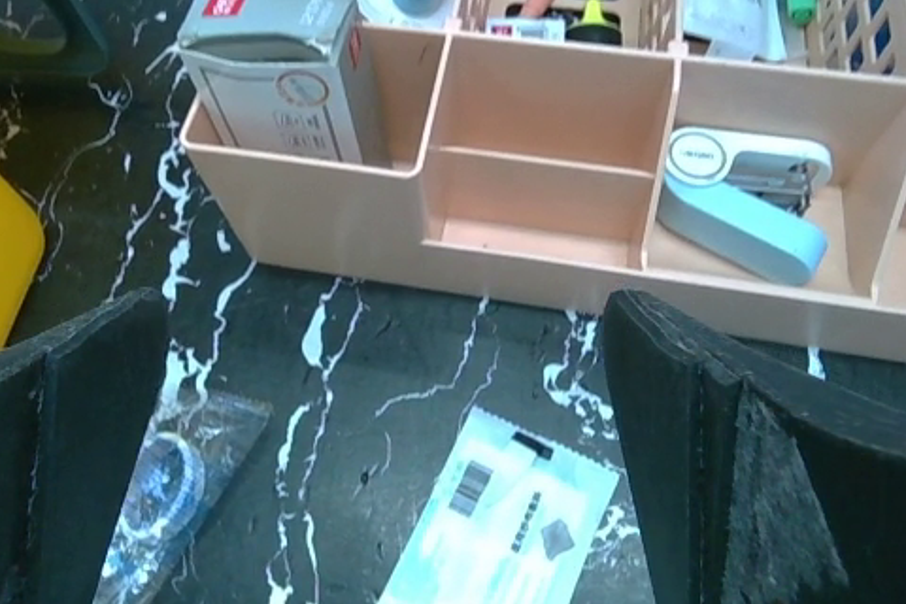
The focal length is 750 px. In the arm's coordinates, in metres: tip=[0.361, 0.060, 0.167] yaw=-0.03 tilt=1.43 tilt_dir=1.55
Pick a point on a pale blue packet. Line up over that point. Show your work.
Pale blue packet: at (487, 570)
Where the gripper would land: (429, 474)
Error right in the picture ~ 0.020 m
Error up in the picture ~ -0.033 m
Picture right, in the arm's axes = (cos(yaw), sin(yaw)) = (cos(-0.03), sin(-0.03)) = (1.000, -0.030)
Picture up, in the arm's axes = (-sin(yaw), cos(yaw)) = (0.030, 1.000)
Move = error right * picture right + error up * picture up = 0.020 * (1.000, -0.030) + (-0.033) * (0.030, 1.000) = (0.019, -0.034) m
Goal = tip + move = (0.361, 0.060) + (0.019, -0.034) = (0.380, 0.026) m
Distance to move = sqrt(0.019**2 + (-0.034)**2) = 0.039 m
Lined up to begin with (within 0.02 m)? 0.039 >= 0.02, so no
